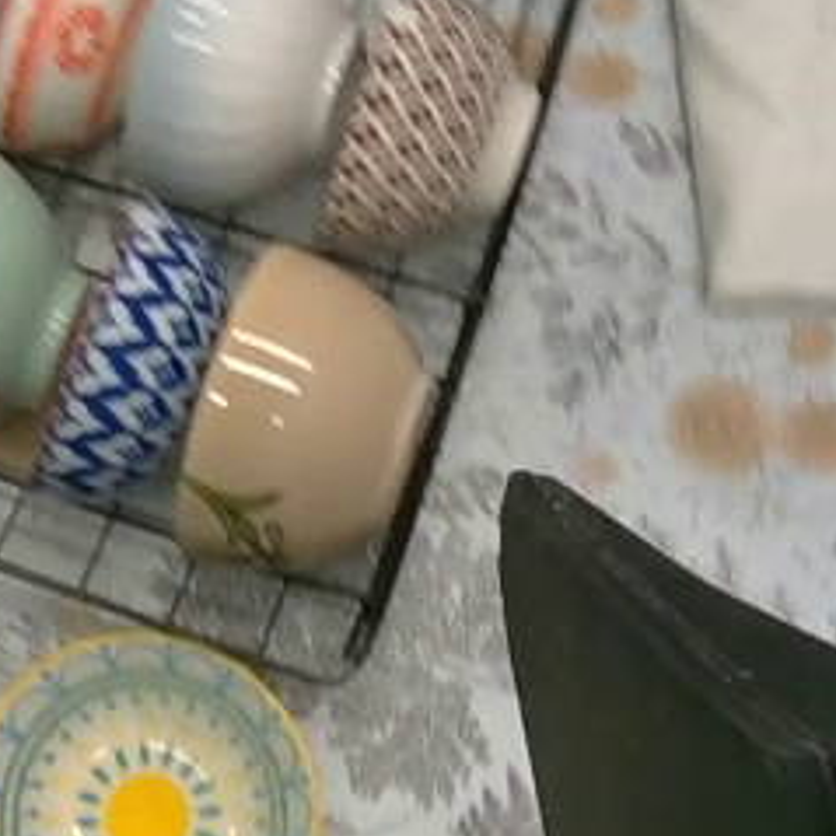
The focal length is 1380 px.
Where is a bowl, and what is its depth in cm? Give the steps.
Location: (246, 40)
Endpoints: (142, 33), (336, 91)
Span in the image = √((336 - 142)² + (91 - 33)²) = 202 px
Actual span ≈ 7.3 cm
Distance from the camera = focal length · actual span / span in the image = 1380 · 7.3 / 202 = 49.9 cm
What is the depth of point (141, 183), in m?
0.514
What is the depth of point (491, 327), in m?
0.565
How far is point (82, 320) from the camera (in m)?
0.492
